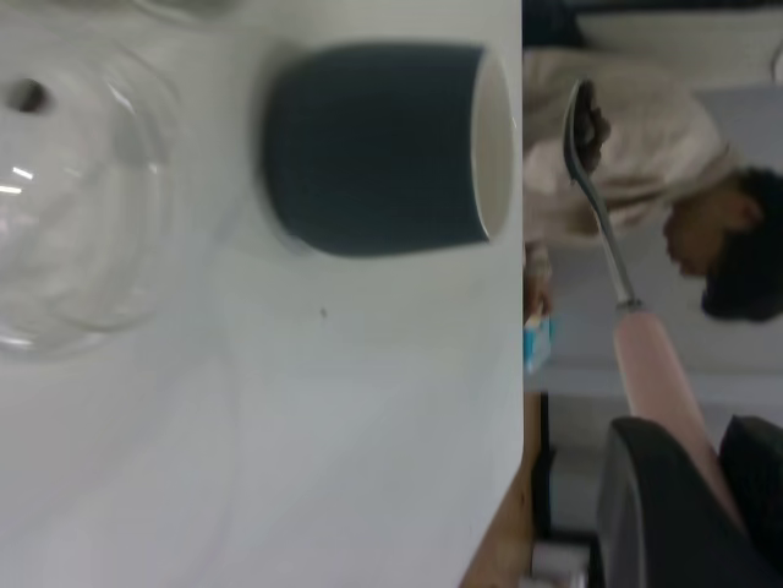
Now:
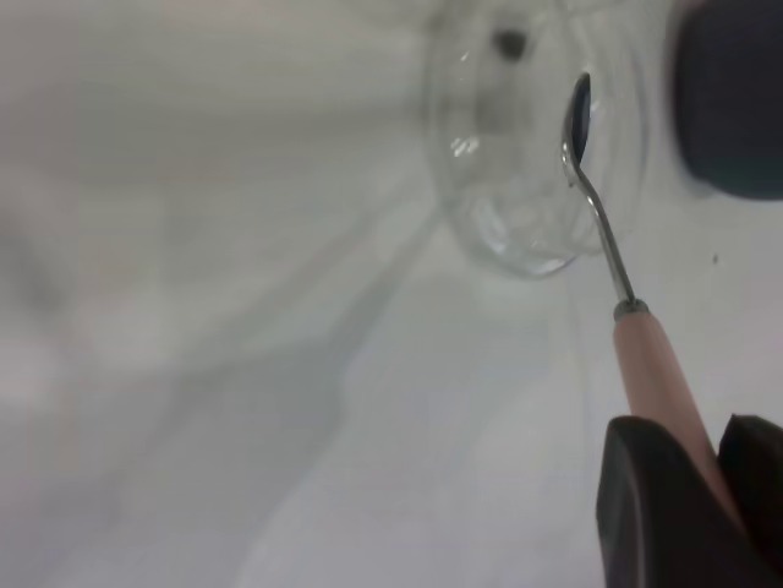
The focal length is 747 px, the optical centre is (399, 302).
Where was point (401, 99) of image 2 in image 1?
out of view
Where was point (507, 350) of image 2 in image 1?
[33, 440]
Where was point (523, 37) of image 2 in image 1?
[36, 89]
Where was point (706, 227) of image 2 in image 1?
[310, 282]
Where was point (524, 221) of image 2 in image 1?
[53, 291]
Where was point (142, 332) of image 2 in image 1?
out of view
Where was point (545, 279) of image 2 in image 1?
[90, 354]
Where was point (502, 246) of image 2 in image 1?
[18, 322]
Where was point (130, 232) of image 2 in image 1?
out of view
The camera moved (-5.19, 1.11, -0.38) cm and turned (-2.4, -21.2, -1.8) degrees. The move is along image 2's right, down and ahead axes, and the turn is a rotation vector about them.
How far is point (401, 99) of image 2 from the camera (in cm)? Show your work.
Same point in image 1: out of view, so can't triangulate
Depth by eye ≈ 18.7 cm
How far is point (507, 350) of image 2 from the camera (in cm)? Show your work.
Same point in image 1: (33, 440)
Lens distortion: small
With the camera's turn undone = (33, 440) rotated by (2.4, 21.2, 1.8) degrees = (333, 389)
Disparity in x = 333 − 507 = -174 px
Pixels from centre = 333 − 399 = -66 px
Depth = (focal length × move right − pixels from centre × move ahead) ÷ disparity = (747 × (-5.19) − (-66) × (-0.38)) ÷ (-174) = (-3876.93 − 25.08) ÷ (-174) = -3902.01 ÷ (-174) = 22.4 cm
